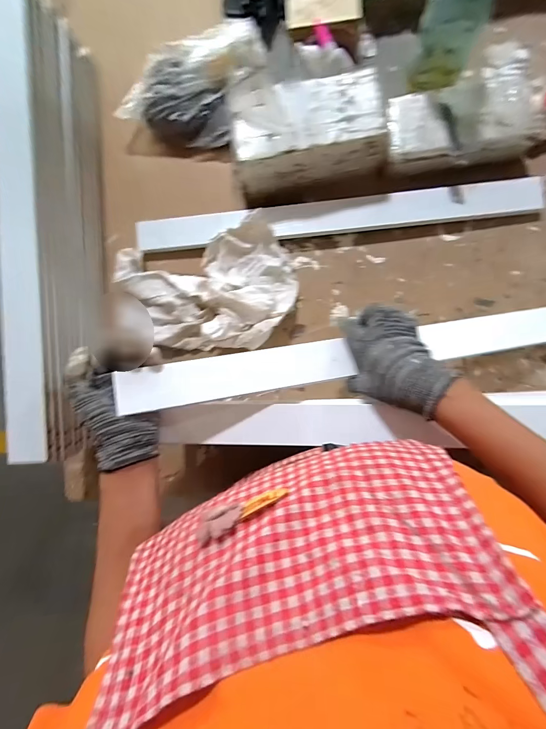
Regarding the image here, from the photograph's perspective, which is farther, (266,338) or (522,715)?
(266,338)

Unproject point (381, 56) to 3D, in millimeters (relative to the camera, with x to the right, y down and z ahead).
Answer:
(191, -541, 582)

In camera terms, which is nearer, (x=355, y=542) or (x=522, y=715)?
(x=522, y=715)

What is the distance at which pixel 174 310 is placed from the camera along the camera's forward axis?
0.55 meters

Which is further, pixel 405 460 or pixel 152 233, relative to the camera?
pixel 152 233

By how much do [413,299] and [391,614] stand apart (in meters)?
0.49

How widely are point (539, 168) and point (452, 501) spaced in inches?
24.60

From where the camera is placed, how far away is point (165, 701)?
15.2 centimetres

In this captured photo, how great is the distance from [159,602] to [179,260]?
21.01 inches

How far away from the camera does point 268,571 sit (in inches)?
7.49

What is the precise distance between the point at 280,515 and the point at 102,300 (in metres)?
0.52

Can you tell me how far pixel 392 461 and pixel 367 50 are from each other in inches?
28.03

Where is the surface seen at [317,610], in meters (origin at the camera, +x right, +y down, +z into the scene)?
(0.023, 0.126, 0.170)

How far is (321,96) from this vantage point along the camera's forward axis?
1.558 ft

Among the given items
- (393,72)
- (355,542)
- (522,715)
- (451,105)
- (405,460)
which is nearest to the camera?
(522,715)

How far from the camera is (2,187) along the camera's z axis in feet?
1.40

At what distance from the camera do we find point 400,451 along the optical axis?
0.24 m

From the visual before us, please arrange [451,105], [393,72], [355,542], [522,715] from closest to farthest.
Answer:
[522,715]
[355,542]
[451,105]
[393,72]

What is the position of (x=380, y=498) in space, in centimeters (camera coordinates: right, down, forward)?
(6.7, 8.3, 20.5)

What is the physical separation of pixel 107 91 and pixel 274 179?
0.46m

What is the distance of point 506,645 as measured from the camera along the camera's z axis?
0.446 ft

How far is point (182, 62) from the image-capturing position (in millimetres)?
537

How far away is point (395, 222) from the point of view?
550mm
